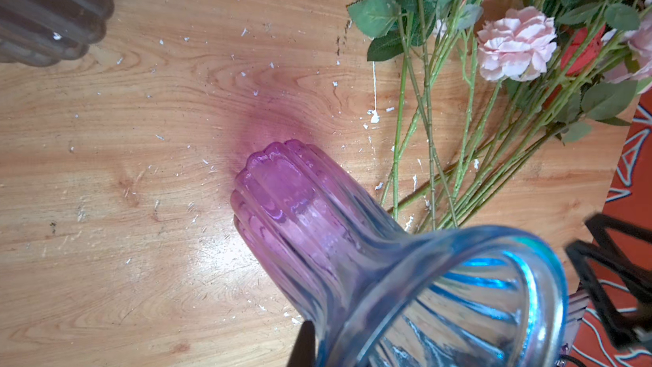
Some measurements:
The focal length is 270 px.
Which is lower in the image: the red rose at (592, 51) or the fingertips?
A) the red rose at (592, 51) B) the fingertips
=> B)
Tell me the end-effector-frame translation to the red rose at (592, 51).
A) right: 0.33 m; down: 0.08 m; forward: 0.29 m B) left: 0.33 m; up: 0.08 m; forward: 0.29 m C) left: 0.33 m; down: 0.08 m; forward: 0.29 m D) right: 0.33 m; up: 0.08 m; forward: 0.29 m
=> D)
